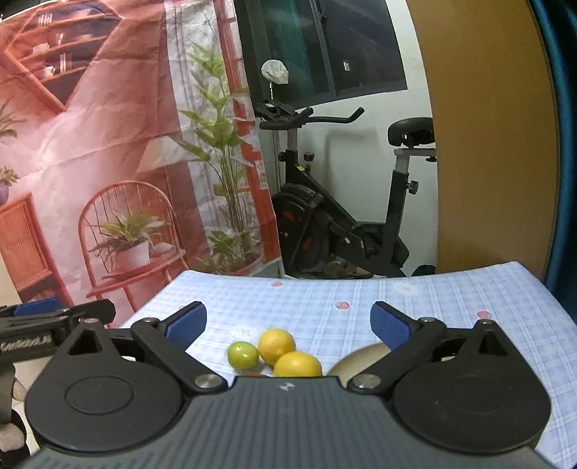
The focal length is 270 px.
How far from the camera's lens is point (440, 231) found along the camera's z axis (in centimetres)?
60.5

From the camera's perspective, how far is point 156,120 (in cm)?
91.3

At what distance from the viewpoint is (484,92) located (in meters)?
0.40

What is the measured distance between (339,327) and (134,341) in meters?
0.41

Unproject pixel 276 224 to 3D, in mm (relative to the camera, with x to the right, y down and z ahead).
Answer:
(-45, -64, 1423)

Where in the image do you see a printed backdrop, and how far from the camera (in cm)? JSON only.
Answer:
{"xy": [108, 162], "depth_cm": 81.0}

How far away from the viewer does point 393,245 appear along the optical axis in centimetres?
110.0

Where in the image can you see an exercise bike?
(335, 216)

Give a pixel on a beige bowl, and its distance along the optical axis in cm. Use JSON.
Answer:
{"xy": [360, 356], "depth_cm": 33.9}

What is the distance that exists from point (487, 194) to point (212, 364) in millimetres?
663

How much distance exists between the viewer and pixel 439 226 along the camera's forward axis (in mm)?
605

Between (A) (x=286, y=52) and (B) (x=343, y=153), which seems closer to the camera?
(B) (x=343, y=153)

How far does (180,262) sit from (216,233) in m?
0.21

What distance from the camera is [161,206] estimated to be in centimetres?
99.6

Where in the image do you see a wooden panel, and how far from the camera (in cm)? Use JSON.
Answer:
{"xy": [486, 144], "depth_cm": 44.2}

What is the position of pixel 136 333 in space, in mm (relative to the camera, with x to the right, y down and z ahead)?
(-48, 31, 73)

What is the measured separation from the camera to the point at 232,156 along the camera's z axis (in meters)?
1.19

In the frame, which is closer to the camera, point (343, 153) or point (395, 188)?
point (395, 188)

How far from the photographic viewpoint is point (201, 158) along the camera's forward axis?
1085 millimetres

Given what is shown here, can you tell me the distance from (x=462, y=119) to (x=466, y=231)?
0.27 metres

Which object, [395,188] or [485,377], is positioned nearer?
[485,377]
